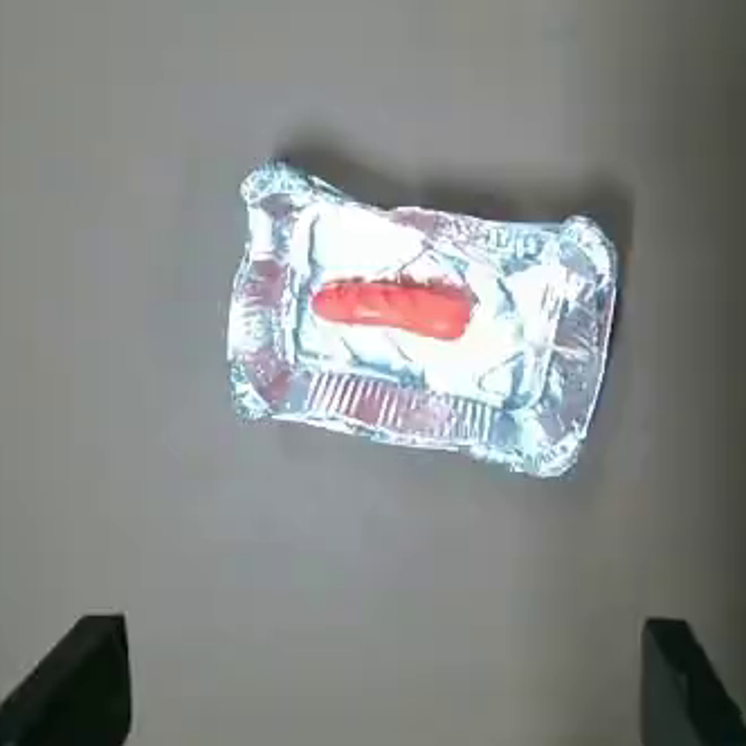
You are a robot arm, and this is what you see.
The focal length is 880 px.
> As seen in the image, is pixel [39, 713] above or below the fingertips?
Below
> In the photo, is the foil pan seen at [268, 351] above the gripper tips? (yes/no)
Yes
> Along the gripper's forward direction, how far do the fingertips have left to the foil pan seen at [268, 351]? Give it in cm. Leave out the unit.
37.2
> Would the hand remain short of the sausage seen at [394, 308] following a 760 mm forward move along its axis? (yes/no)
No
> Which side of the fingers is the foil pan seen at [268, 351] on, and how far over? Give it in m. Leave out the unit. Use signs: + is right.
-0.100
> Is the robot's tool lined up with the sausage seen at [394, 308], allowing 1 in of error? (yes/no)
No
